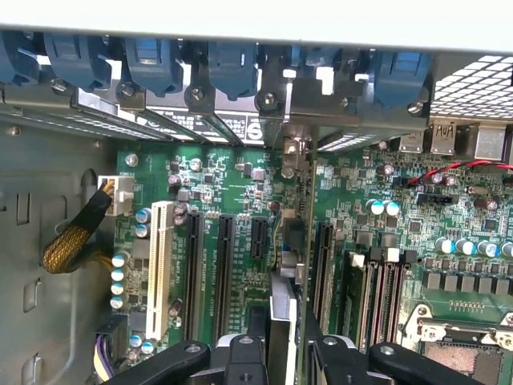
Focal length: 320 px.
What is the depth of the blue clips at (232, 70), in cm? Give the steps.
Actual size ≈ 1.2 cm
Edge pixels: (209, 70), (256, 71)
Apparent size = √((256 - 209)² + (71 - 70)²) = 47 px
Depth = focal length × actual size / apparent size = 320 × 1.2 / 47 = 8.2 cm
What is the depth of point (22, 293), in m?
0.143
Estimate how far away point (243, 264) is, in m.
0.205
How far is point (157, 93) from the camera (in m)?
0.084
